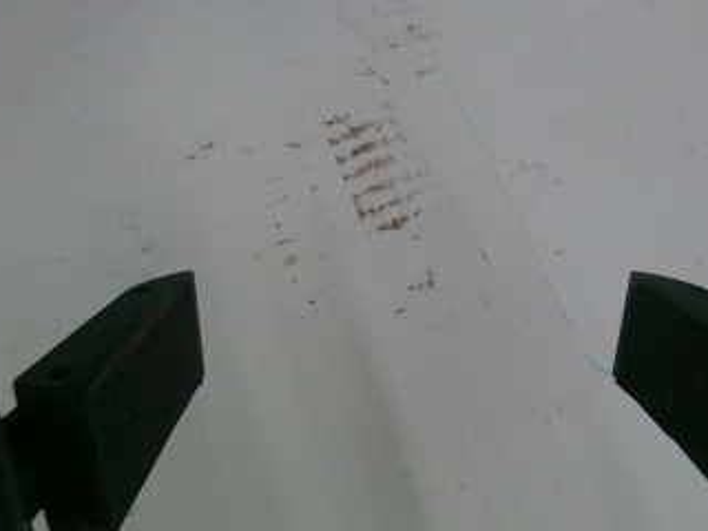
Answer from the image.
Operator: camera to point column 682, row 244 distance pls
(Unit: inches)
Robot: Point column 682, row 244 sits about 9.7 inches away.
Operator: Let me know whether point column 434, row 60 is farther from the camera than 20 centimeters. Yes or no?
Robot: Yes
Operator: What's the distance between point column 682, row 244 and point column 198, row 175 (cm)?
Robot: Roughly 25.3 centimeters.
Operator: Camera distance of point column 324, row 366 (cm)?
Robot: Around 21.9 centimeters.
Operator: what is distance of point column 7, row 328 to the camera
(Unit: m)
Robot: That's 0.218 meters.
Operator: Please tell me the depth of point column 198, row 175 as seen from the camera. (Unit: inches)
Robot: Roughly 9.7 inches.
